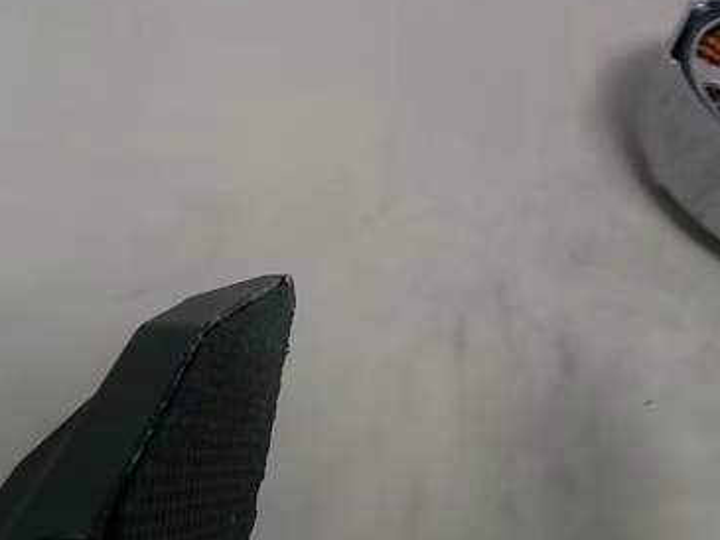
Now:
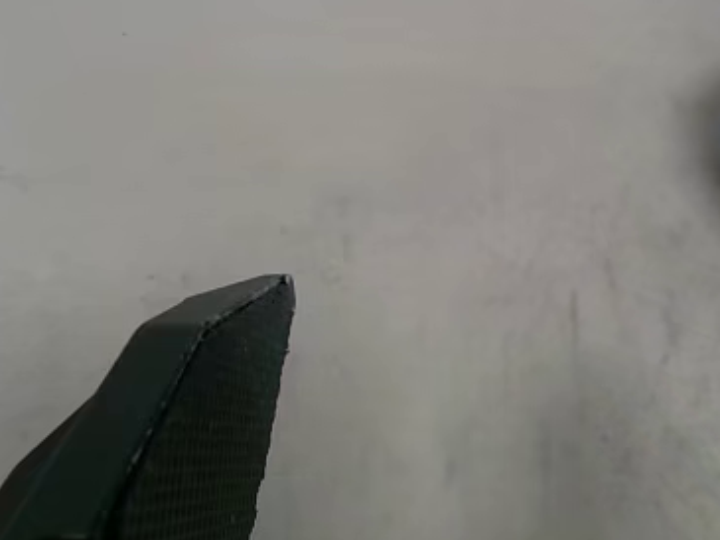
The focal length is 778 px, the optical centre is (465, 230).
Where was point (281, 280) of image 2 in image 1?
on the gripper
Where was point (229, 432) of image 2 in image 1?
on the gripper
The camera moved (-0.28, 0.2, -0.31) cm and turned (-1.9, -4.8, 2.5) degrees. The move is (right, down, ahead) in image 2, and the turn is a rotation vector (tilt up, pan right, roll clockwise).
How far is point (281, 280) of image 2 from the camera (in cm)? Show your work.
Same point in image 1: it moves with the camera, so can't triangulate
Depth by eye: about 10.0 cm
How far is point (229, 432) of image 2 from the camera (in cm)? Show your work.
Same point in image 1: it moves with the camera, so can't triangulate
Depth by eye: about 7.8 cm
